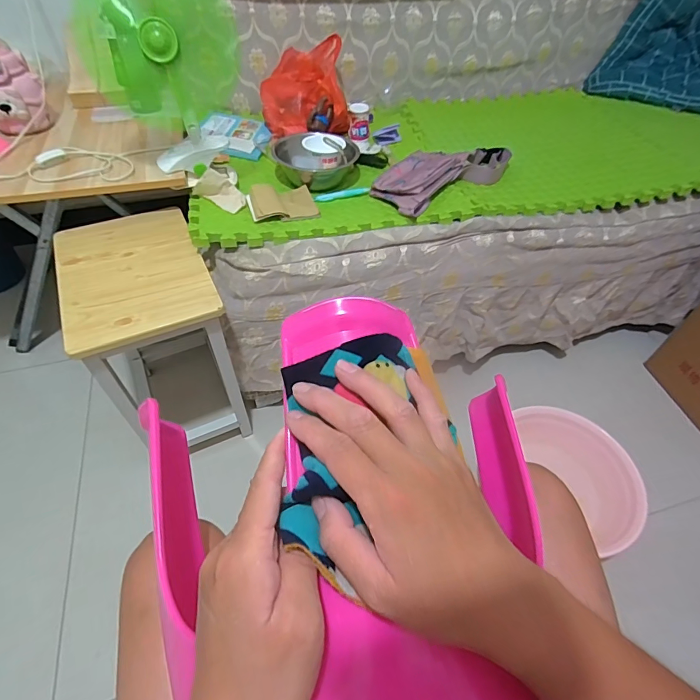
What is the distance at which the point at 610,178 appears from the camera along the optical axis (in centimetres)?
102.4

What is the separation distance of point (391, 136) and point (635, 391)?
0.99 metres

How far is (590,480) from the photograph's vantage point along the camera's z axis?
92.6 centimetres

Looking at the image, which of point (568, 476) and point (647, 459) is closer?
point (568, 476)

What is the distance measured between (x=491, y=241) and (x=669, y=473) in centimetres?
82.5

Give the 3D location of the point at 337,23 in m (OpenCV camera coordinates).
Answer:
(-0.035, -0.868, 1.103)

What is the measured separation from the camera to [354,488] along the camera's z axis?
0.673ft

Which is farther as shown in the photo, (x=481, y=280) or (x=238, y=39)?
(x=238, y=39)

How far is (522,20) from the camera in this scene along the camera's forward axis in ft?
4.20

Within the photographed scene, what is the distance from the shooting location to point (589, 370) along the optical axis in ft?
4.04

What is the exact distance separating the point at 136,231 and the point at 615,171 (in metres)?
1.14

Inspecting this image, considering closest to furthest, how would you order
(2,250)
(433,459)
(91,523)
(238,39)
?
(433,459) → (91,523) → (238,39) → (2,250)

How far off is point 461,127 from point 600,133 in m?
0.41

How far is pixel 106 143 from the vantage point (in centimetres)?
90.9

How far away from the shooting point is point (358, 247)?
802 millimetres

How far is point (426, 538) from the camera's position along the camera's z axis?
192 millimetres

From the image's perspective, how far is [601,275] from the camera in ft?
3.42

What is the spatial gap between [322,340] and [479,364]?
965 mm

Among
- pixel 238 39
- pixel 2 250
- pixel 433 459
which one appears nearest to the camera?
pixel 433 459

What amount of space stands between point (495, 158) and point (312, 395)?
0.99m

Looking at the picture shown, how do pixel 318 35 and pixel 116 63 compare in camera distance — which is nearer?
pixel 116 63

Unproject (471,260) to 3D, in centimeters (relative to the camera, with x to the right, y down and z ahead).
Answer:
(26.0, -19.2, 88.8)

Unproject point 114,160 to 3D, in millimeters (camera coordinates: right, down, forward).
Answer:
(-473, -381, 833)
